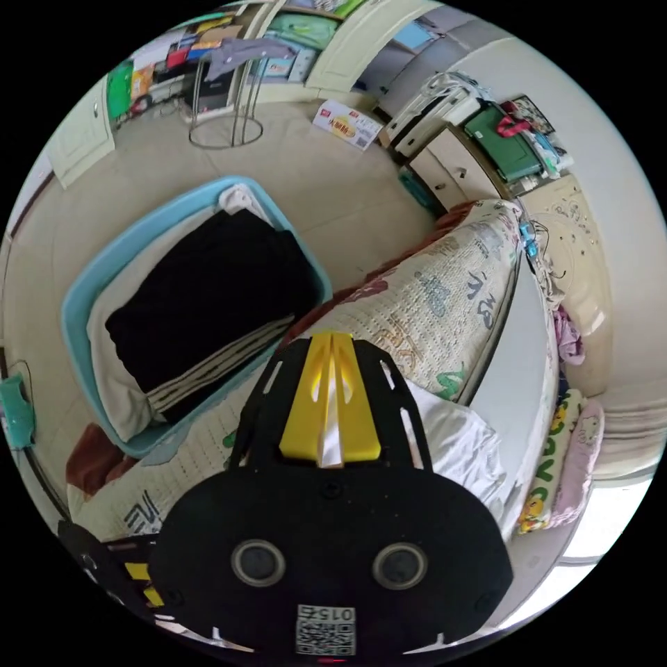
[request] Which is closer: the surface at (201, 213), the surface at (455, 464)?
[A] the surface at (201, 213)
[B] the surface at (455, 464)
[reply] [B]
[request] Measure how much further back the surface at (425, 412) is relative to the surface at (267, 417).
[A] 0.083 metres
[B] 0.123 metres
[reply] [B]
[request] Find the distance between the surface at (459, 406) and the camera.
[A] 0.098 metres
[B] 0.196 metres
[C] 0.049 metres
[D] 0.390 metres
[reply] [B]
